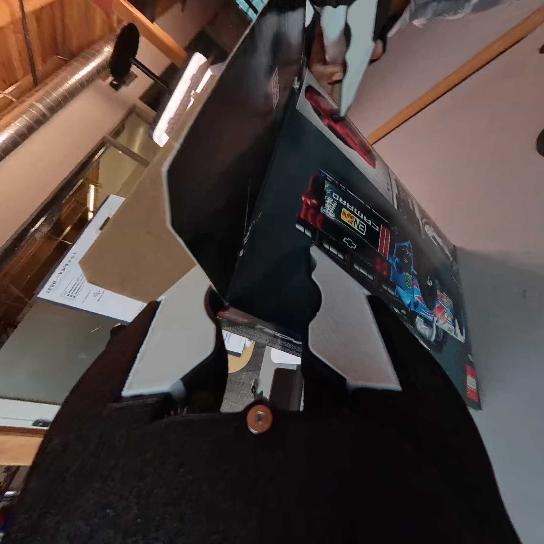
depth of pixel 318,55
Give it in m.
Estimated at 0.233 meters.
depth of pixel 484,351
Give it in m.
Estimated at 0.315 meters.
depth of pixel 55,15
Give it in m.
Estimated at 3.152 meters.
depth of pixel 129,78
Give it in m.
Estimated at 4.270 meters.
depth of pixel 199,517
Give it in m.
Estimated at 0.039 meters.
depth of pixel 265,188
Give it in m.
Estimated at 0.133 meters.
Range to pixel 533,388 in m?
Estimated at 0.267 meters.
